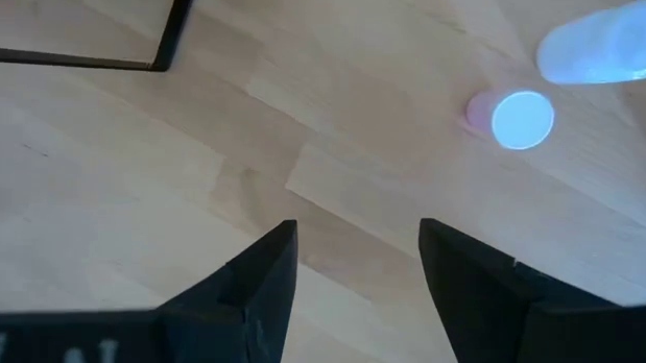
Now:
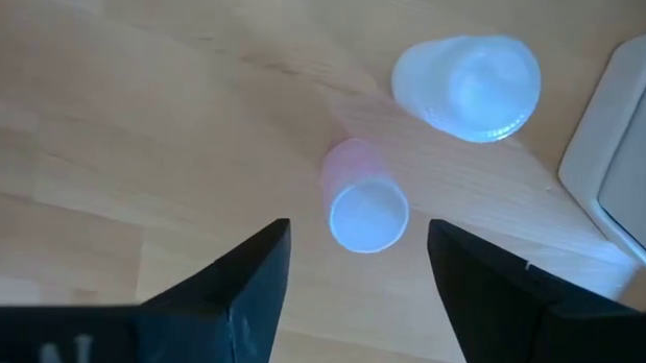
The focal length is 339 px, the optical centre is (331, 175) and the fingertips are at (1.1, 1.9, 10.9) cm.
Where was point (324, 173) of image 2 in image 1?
[470, 107]
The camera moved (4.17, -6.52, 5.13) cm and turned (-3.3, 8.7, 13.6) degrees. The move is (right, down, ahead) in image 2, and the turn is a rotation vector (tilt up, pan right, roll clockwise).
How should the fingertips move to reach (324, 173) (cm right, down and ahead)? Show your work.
Same point in image 1: (470, 107)
Lens distortion: small
Corrected for the turn = (470, 107) rotated by (3.3, -8.7, -13.6) degrees = (394, 66)
Disparity in y = 66 − 173 = -107 px
Pixels from centre = 66 − 175 = -109 px
Depth = (focal length × move down − pixels from centre × move ahead) ÷ disparity = (339 × (-6.52) − (-109) × 5.13) ÷ (-107) = (-2210.28 − (-559.17)) ÷ (-107) = -1651.11 ÷ (-107) = 15.4 cm
Right of the camera = (x − centre x) × depth ÷ focal length = (324 − 331) × 15.4 ÷ 339 = -0.3 cm
Down from the camera = (y − centre y) × depth ÷ focal length = (173 − 175) × 15.4 ÷ 339 = -0.1 cm
From the fingertips = (right, down, depth) − fingertips = (-0.3, -0.1, 15.4) − (1.1, 1.9, 10.9) = (-1.4, -2.0, 4.5) cm
Between the fingers? no
